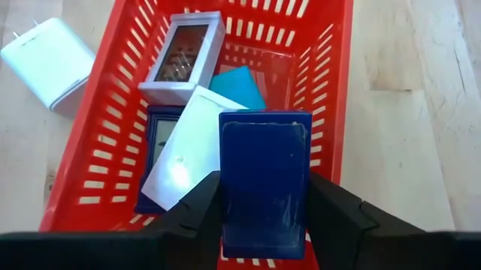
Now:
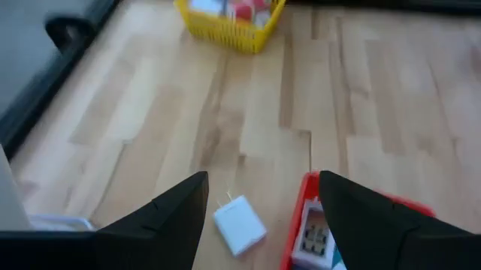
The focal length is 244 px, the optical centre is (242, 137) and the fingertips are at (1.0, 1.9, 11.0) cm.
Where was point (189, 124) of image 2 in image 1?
out of view
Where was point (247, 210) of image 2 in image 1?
[66, 35]
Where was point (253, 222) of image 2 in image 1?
[77, 52]
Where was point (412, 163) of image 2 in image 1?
out of view
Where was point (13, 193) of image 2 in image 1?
out of view
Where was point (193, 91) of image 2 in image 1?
out of view
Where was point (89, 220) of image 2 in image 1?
out of view
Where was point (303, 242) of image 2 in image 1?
[162, 70]
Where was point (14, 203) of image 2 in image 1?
out of view
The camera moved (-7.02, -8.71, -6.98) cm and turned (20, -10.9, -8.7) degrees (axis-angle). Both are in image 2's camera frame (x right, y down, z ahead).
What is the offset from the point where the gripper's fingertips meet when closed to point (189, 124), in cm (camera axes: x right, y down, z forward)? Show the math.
Same point in image 1: out of view, so can't triangulate
Depth by eye: about 31.8 cm
Right of the camera = (x - centre x) * depth / focal length = (189 - 242) * 31.8 / 244 = -6.9 cm
Down from the camera = (y - centre y) * depth / focal length = (124 - 137) * 31.8 / 244 = -1.7 cm
Offset = (right, down, depth) - fingertips = (-6.9, -1.7, 31.8) - (1.0, 1.9, 11.0) = (-7.9, -3.6, 20.8) cm
Between the fingers? no
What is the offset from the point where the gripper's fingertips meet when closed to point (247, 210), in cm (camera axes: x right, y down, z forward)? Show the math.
Same point in image 1: (66, 35)
Lens distortion: small
Without the rotation = (66, 35) rotated by (-20, 10.9, 8.7) degrees = (148, 113)
Shift in x = 148 - 247 = -99 px
Pixels from centre = 148 - 242 = -94 px
Depth = (focal length * move right - pixels from centre * move ahead) / shift = (244 * (-7.02) - (-94) * (-6.98)) / (-99) = (-1712.88 - 656.12) / (-99) = -2369 / (-99) = 23.9 cm
Right of the camera = (x - centre x) * depth / focal length = (247 - 242) * 23.9 / 244 = 0.5 cm
Down from the camera = (y - centre y) * depth / focal length = (210 - 137) * 23.9 / 244 = 7.2 cm
Offset = (right, down, depth) - fingertips = (0.5, 7.2, 23.9) - (1.0, 1.9, 11.0) = (-0.5, 5.3, 12.9) cm
Between the fingers? no
